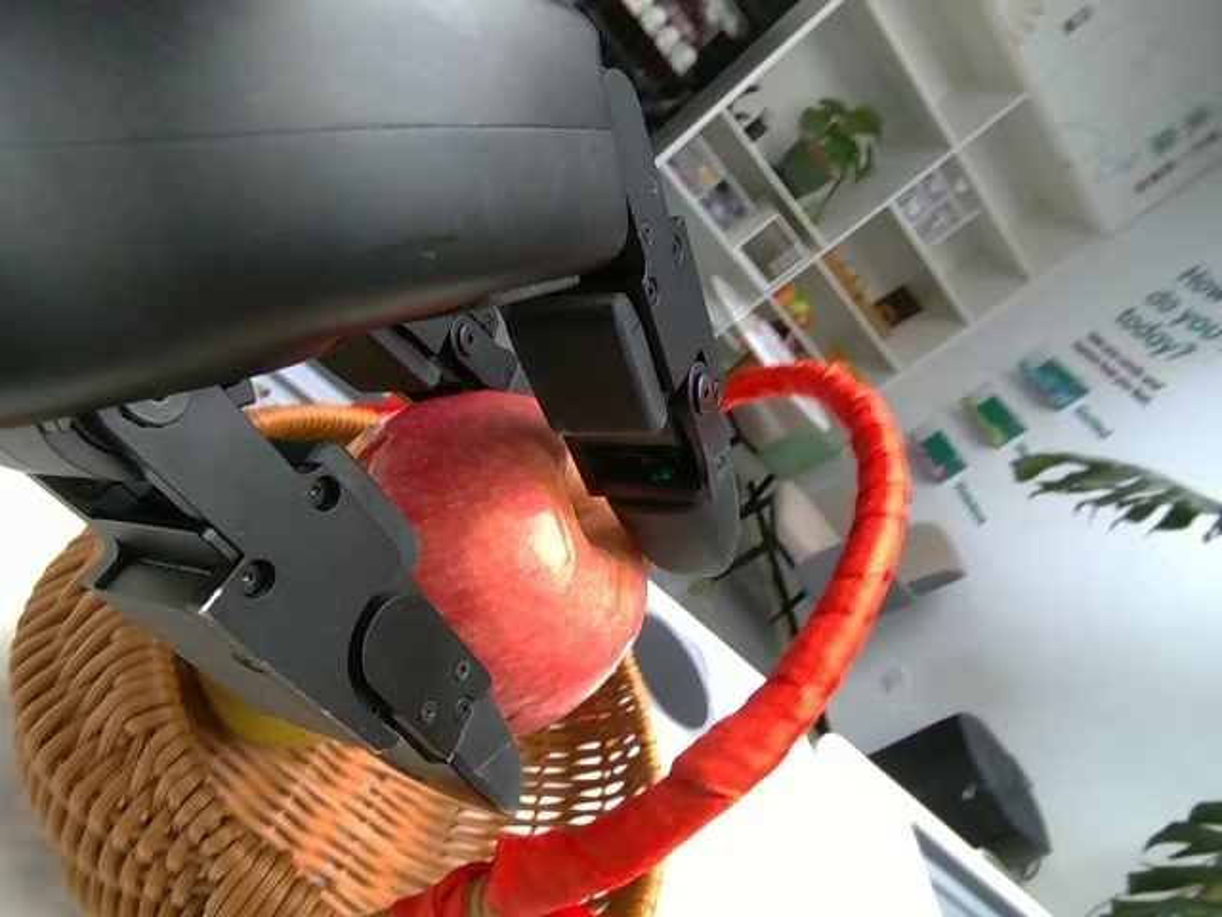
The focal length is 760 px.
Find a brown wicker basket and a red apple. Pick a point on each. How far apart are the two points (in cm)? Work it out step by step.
Brown wicker basket: at (172, 816), depth ≈ 13.5 cm
Red apple: at (531, 572), depth ≈ 13.6 cm
Gap in the image plane ≈ 7.9 cm
Depth gap = 13.6 - 13.5 = 0.1 cm
Straight-line distance = √(gap in the image plane² + depth gap²) = √(7.9² + 0.1²) = 7.9 cm
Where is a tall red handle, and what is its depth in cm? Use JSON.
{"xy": [541, 874], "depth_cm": 10.8}
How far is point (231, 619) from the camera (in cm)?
8.3
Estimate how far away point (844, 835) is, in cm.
54.9
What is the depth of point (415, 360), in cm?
14.9
